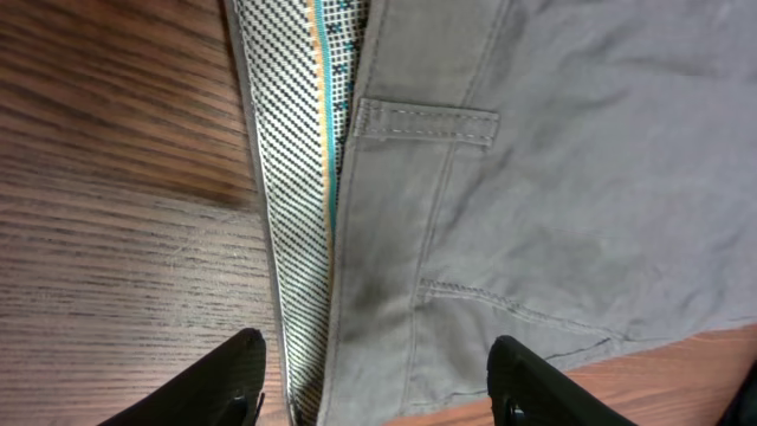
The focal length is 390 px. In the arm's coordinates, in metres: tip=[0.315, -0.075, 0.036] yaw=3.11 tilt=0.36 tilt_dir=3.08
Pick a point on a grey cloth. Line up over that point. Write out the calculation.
Grey cloth: at (548, 214)
Going straight down, the gripper lands at: (328, 251)
Error right in the image ≈ 0.097 m
Error up in the image ≈ -0.002 m
Image right, in the arm's axes = (cos(yaw), sin(yaw)) = (cos(3.11), sin(3.11)) = (-1.000, 0.032)
Image up, in the arm's axes = (-sin(yaw), cos(yaw)) = (-0.032, -1.000)
Move = error right × image right + error up × image up = 0.097 × (-1.000, 0.032) + (-0.002) × (-0.032, -1.000) = (-0.097, 0.005) m
Target = tip + move = (0.315, -0.075) + (-0.097, 0.005) = (0.218, -0.070) m
Length of the move = √((-0.097)² + 0.005²) = 0.097 m
Lined up before moving (within 0.02 m)? 0.097 ≥ 0.02, so no
